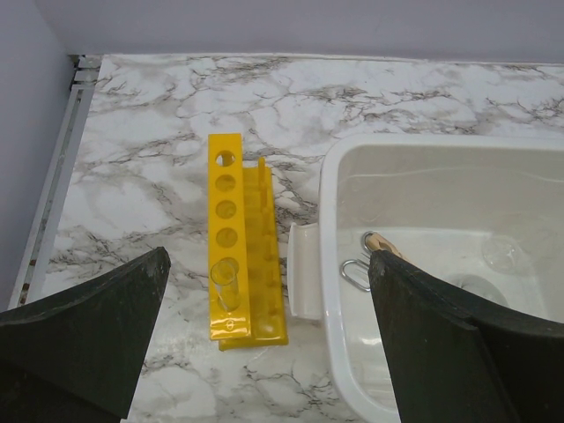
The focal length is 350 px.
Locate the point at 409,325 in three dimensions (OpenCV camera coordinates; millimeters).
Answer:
(37, 33, 103)

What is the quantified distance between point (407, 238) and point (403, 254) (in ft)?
0.077

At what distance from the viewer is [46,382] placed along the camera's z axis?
2.91 inches

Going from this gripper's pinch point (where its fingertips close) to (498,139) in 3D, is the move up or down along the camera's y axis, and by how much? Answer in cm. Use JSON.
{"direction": "up", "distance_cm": 8.9}

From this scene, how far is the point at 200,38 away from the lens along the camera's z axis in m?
0.565

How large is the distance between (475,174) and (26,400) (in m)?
0.383

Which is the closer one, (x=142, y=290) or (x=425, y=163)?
(x=142, y=290)

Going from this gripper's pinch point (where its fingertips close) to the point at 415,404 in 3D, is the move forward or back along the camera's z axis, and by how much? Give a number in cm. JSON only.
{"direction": "back", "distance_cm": 5.0}

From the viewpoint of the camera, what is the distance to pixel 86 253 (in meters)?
0.430

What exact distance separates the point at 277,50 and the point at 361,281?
0.414 m

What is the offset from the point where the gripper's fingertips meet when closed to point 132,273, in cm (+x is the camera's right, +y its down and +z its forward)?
(-4.5, 0.1, -3.2)

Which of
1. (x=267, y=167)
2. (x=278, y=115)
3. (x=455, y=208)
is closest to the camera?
(x=455, y=208)

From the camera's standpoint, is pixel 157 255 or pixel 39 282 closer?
pixel 157 255

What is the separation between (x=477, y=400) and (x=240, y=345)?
0.353 m

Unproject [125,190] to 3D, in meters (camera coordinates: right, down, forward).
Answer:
(-0.217, -0.034, 0.469)

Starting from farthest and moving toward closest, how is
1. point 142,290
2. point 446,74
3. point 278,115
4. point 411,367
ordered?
point 446,74, point 278,115, point 142,290, point 411,367

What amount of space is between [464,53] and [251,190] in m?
0.462

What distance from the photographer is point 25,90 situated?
47.4cm

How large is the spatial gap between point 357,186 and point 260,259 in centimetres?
15.0

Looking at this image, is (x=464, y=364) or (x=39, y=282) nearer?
(x=464, y=364)

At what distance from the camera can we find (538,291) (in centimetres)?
44.1

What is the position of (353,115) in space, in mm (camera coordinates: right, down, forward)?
(110, -159, 544)

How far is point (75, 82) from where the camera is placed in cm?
56.8

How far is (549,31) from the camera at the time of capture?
0.566m

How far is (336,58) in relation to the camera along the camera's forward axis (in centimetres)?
59.2

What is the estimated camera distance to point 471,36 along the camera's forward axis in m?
0.572

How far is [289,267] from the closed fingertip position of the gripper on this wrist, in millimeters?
143
